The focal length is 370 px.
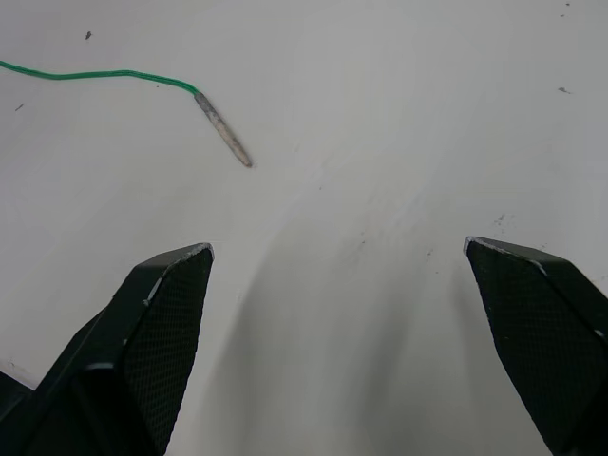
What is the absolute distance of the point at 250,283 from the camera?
0.145 m

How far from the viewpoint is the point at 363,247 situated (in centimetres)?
14.6

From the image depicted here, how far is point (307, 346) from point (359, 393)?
0.023m

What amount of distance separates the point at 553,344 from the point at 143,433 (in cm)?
7.4

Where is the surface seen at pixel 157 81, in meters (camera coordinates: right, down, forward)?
(-0.082, -0.080, 0.206)

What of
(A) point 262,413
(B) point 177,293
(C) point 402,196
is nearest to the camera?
(B) point 177,293

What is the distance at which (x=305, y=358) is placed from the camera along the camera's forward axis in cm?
12.9

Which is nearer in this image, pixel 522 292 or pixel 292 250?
pixel 522 292

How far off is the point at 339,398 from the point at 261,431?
2.7cm

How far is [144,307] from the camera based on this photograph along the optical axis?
62 millimetres

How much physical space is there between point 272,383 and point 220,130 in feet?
0.396

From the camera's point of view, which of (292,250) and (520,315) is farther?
(292,250)

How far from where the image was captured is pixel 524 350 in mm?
76

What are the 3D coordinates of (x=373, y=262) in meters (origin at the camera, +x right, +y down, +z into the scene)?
(0.027, 0.014, 0.143)

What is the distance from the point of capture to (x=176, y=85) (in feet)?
0.675

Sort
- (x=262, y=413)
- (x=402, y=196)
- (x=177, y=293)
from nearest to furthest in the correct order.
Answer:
1. (x=177, y=293)
2. (x=262, y=413)
3. (x=402, y=196)

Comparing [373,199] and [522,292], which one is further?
[373,199]

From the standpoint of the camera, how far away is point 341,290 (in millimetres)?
140

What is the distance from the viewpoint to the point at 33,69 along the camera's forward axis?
23.2 cm

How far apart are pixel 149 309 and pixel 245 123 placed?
13.9 centimetres

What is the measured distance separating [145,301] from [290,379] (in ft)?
0.253

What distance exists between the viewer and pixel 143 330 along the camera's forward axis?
0.061 metres

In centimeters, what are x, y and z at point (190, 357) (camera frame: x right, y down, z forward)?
(-2.6, 3.0, 8.4)
